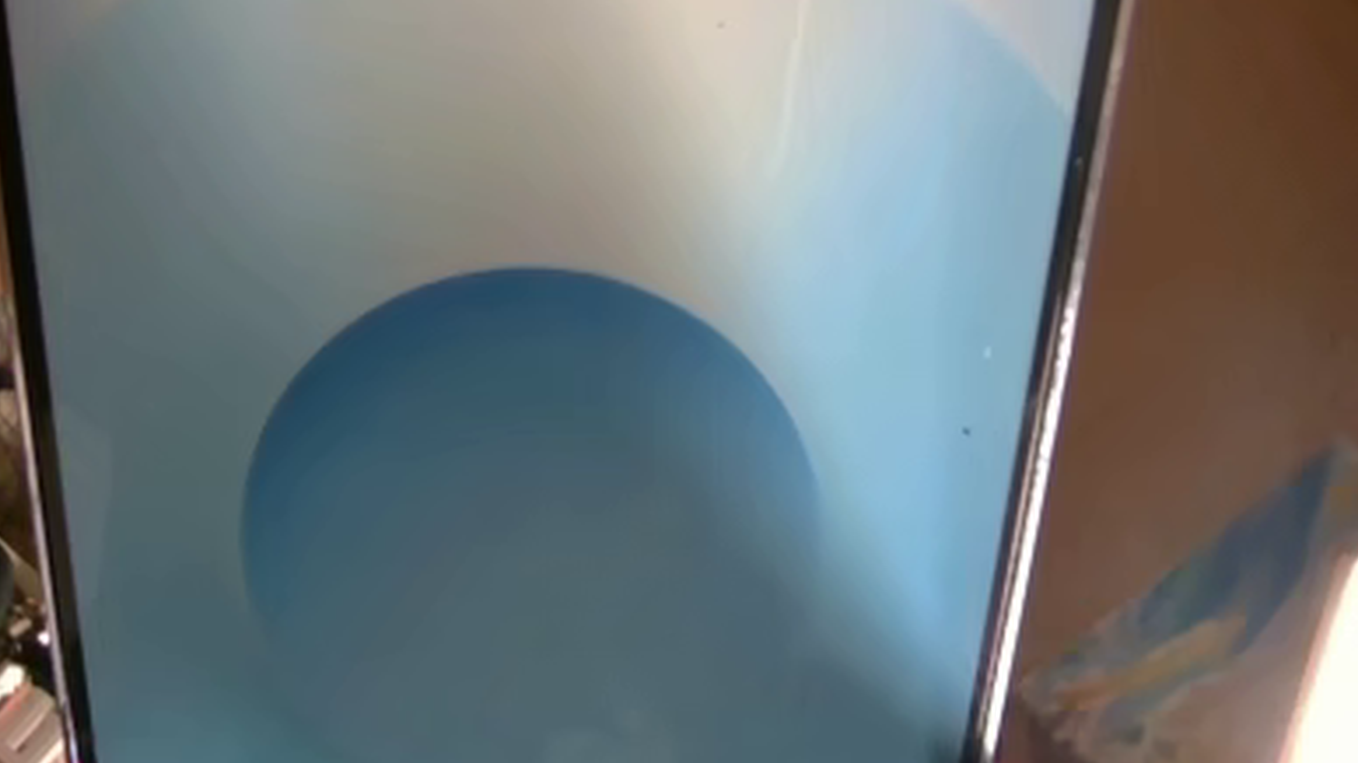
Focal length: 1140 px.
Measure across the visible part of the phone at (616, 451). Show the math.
Real span ≈ 7.2 cm
Edge pixels: (33, 451), (1044, 451)
Span in pixels = 1044 - 33 = 1011 px
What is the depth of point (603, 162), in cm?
7.4
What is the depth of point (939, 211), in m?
0.07
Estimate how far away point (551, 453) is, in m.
0.08
